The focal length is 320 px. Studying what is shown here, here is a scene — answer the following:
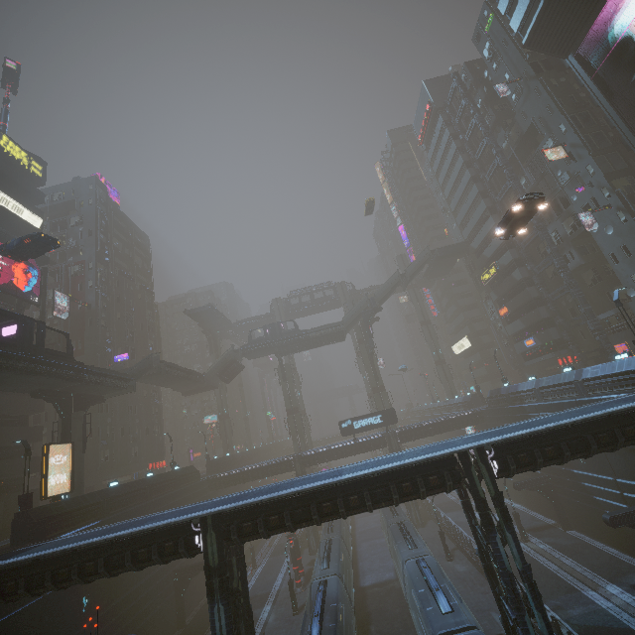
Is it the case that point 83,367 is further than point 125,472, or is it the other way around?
point 125,472

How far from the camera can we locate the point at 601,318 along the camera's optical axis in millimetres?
36281

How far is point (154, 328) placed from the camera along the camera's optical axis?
59.5m

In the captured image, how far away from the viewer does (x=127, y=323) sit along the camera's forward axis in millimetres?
51469

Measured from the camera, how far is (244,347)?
5400cm

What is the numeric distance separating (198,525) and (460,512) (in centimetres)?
3976

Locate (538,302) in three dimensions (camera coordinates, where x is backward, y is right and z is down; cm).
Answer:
(-4266, 2966, -207)

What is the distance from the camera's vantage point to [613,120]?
28219 mm

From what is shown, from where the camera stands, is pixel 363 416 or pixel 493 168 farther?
pixel 493 168

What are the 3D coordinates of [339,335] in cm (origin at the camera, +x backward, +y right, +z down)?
(-5462, 384, 316)

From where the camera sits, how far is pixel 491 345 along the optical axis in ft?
218

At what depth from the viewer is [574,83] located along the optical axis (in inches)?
1499

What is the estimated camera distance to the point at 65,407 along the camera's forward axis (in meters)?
28.8

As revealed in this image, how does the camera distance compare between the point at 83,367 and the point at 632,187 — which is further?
the point at 632,187

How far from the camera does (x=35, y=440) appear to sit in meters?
32.6

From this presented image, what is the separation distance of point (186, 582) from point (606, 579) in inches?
1409

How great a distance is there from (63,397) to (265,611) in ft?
89.7

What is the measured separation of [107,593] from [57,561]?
13.1 meters

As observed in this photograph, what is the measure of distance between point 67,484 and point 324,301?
5657cm

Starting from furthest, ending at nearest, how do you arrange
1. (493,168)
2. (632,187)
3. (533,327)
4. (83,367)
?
1. (493,168)
2. (533,327)
3. (632,187)
4. (83,367)

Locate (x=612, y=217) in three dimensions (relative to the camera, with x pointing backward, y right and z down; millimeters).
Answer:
(-32125, 29866, -10089)

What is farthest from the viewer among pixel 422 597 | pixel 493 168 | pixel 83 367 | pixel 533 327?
pixel 493 168

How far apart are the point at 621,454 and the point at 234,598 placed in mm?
27538
